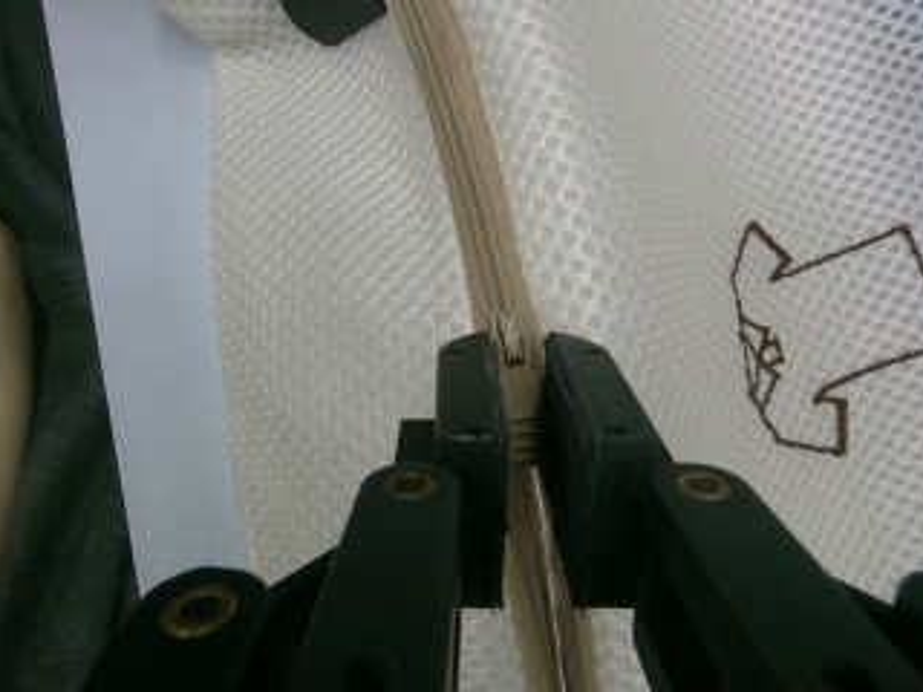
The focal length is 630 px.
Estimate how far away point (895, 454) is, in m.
0.159
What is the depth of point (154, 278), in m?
0.160
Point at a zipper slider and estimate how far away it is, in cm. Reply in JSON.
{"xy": [509, 344], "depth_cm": 10.0}
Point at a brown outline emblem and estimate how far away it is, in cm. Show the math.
Location: (832, 338)
Endpoints: (845, 454), (849, 246)
Size in the image = √((849 − 845)² + (454 − 246)²) = 208 px
Physical size ≈ 5.5 cm
Distance from the camera = focal length × physical size ÷ size in the image = 630 × 5.5 ÷ 208 = 16.7 cm
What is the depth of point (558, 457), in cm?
8.7
